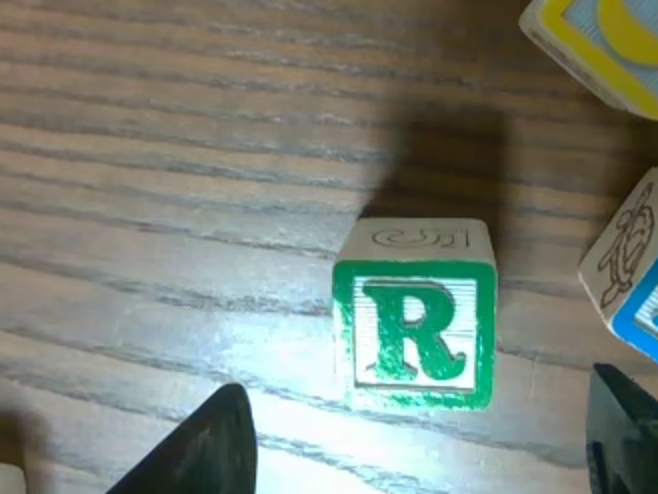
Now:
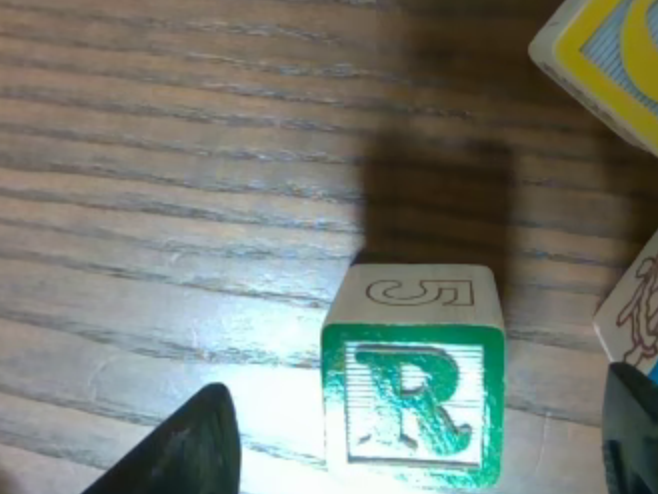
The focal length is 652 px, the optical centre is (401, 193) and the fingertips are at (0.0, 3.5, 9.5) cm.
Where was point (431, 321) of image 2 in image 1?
[430, 257]
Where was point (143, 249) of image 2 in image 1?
[167, 204]
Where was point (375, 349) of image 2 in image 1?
[380, 283]
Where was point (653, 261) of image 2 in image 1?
[630, 212]
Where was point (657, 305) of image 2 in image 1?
[633, 247]
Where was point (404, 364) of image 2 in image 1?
[406, 297]
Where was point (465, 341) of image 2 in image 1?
[460, 275]
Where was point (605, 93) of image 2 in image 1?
[584, 53]
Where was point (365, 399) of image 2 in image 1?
[370, 329]
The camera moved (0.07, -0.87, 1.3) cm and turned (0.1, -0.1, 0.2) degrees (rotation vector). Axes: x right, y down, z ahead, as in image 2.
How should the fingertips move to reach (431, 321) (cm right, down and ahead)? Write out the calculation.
In image 1: (430, 257)
Lens distortion: small
With the camera's turn undone = (430, 257) rotated by (-0.1, 0.1, -0.2) degrees = (431, 258)
Disparity in y = 258 - 321 = -63 px
Pixels from centre = 258 - 193 = 65 px
Depth = (focal length * move down - pixels from centre * move ahead) / disparity = (652 * (-0.87) - 65 * 1.3) / (-63) = (-567.24 - 84.5) / (-63) = -651.74 / (-63) = 10.3 cm
Right of the camera = (x - centre x) * depth / focal length = (431 - 401) * 10.3 / 652 = 0.5 cm
Down from the camera = (y - centre y) * depth / focal length = (321 - 193) * 10.3 / 652 = 2.0 cm
From the fingertips = (right, down, depth) - fingertips = (0.5, 2.0, 10.3) - (0.0, 3.5, 9.5) = (0.5, -1.5, 0.8) cm
Between the fingers? maybe
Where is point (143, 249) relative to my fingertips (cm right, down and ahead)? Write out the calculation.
In image 1: (167, 204)
Lens distortion: small
With the camera's turn undone = (167, 204) rotated by (-0.1, 0.1, -0.2) degrees = (168, 206)
Disparity in y = 206 - 249 = -43 px
Pixels from centre = 206 - 193 = 13 px
Depth = (focal length * move down - pixels from centre * move ahead) / disparity = (652 * (-0.87) - 13 * 1.3) / (-43) = (-567.24 - 16.9) / (-43) = -584.14 / (-43) = 13.6 cm
Right of the camera = (x - centre x) * depth / focal length = (143 - 401) * 13.6 / 652 = -5.4 cm
Down from the camera = (y - centre y) * depth / focal length = (249 - 193) * 13.6 / 652 = 1.2 cm
From the fingertips = (right, down, depth) - fingertips = (-5.4, 1.2, 13.6) - (0.0, 3.5, 9.5) = (-5.4, -2.3, 4.1) cm
Between the fingers? no
